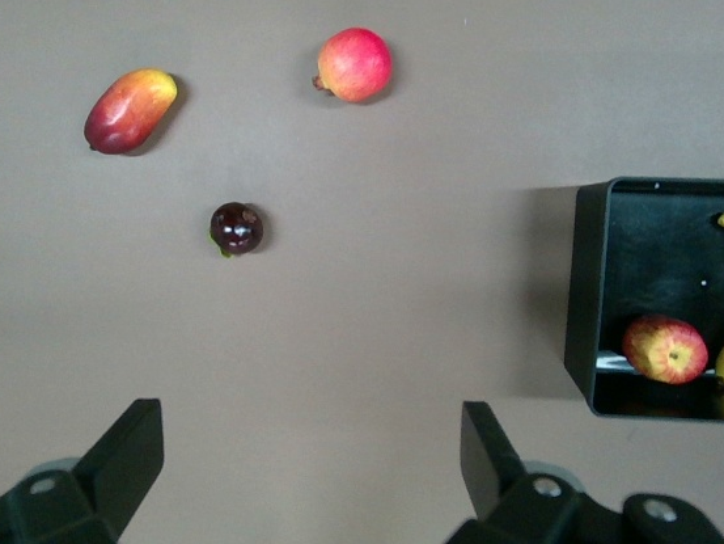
To shove the apple near [663, 346] toward the middle of the image, which side of it do you press on, right or left?
right
From the camera's view, to catch the apple near [663, 346] before it topples sideways into the pinkish-red round fruit near [355, 59], put the support on its left or right side?
left
